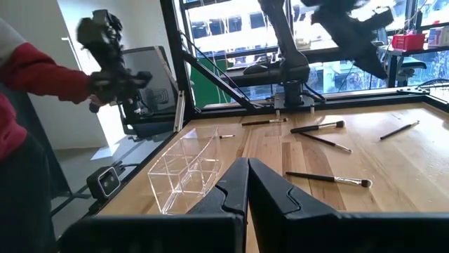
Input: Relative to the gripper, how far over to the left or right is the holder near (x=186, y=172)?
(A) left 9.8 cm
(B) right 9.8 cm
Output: (A) left 9.8 cm
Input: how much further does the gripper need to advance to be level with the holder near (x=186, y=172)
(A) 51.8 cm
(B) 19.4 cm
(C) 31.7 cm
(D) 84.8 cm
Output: (C) 31.7 cm
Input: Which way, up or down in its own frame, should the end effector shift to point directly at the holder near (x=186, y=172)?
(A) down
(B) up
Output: (A) down
